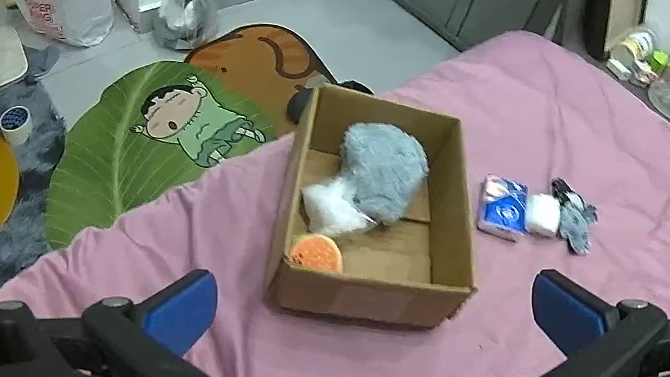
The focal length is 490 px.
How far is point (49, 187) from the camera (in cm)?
88.2
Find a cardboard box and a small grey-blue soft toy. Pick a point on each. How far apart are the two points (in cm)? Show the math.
Cardboard box: at (415, 269), depth ≈ 47.0 cm
Small grey-blue soft toy: at (382, 160), depth ≈ 45.6 cm
Difference in the image plane ≈ 11.2 cm
Depth difference = 47.0 - 45.6 = 1.4 cm
Total distance = sqrt(difference in the image plane^2 + depth difference^2) = sqrt(11.2^2 + 1.4^2) = 11.3 cm
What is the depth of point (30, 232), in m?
0.799
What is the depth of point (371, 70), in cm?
145.7
